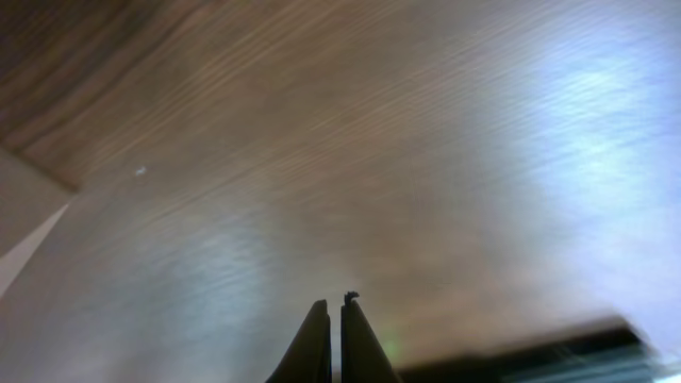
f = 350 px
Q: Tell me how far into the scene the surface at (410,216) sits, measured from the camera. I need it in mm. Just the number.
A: 204
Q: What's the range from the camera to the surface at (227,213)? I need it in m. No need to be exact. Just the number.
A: 0.21
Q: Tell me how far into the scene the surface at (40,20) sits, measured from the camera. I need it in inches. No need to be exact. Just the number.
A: 6
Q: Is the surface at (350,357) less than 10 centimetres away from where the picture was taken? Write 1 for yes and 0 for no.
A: 1
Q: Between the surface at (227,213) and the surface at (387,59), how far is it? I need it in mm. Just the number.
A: 130
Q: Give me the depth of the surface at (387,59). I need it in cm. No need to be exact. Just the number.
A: 15
